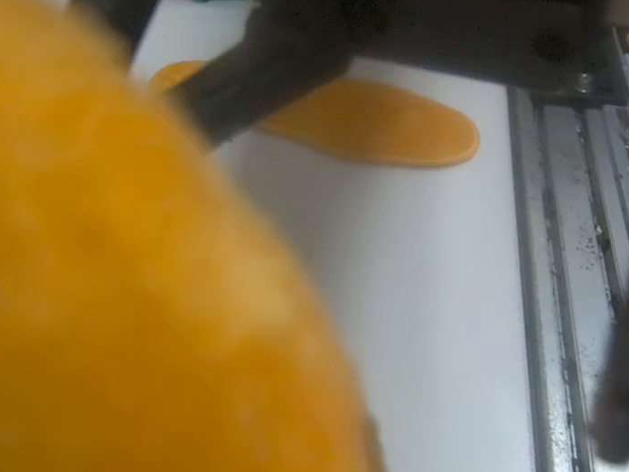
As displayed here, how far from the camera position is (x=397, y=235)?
1.167 ft

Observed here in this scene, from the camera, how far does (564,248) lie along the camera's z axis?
34.5cm

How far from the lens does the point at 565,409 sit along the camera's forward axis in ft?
0.93

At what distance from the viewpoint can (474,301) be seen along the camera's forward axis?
32.4cm

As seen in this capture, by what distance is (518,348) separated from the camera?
30.5cm

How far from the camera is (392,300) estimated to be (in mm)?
326

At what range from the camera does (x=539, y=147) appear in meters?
0.40

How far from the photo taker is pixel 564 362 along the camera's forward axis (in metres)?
0.30

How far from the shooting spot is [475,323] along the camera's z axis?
0.32m
